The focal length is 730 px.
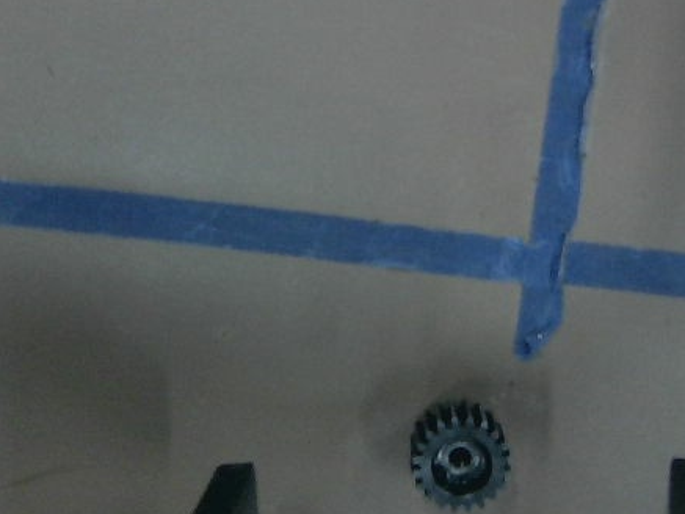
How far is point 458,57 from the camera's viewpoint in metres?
0.154

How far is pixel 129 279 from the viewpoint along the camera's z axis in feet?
0.548

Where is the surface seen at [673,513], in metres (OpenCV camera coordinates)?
(0.066, 0.051, 0.143)

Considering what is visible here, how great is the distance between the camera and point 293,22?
15.6 cm

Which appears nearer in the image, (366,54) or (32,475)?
(366,54)

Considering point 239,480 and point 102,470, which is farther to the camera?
point 102,470

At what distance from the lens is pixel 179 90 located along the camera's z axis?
15.9 centimetres

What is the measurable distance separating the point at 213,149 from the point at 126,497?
83 mm

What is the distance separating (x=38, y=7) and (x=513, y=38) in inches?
4.02

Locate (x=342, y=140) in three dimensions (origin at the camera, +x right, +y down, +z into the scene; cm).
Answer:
(0.0, -2.6, 15.9)

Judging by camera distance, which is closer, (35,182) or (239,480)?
(239,480)

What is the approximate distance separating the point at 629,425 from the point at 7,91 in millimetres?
157

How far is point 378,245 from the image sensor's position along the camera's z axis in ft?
0.532

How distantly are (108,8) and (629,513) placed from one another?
0.163 m

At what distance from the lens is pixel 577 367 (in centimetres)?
16.4

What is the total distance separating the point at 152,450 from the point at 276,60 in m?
0.093

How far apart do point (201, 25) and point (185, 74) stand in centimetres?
1.1

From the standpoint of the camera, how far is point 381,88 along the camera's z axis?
0.157 m

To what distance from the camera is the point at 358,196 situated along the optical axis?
0.161 meters

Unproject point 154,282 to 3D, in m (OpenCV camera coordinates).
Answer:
(-0.042, 0.006, 0.167)

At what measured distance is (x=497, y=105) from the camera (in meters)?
0.156
